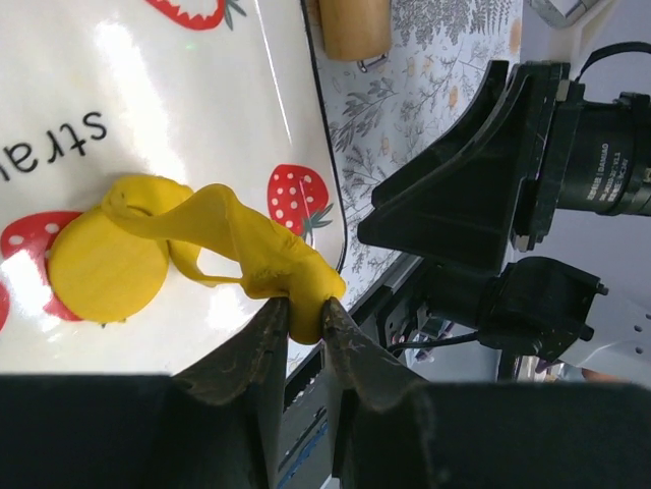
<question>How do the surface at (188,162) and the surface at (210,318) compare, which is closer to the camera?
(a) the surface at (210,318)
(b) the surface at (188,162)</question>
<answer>b</answer>
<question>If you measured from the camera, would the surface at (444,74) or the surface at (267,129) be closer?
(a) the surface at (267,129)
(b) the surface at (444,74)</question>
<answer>a</answer>
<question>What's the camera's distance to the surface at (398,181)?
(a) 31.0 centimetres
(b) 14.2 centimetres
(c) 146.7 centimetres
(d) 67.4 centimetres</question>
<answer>a</answer>
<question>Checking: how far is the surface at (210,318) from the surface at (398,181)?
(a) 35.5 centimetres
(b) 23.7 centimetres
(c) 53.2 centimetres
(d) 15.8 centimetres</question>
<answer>d</answer>
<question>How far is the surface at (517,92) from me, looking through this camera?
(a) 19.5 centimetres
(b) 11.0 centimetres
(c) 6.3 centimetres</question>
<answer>a</answer>
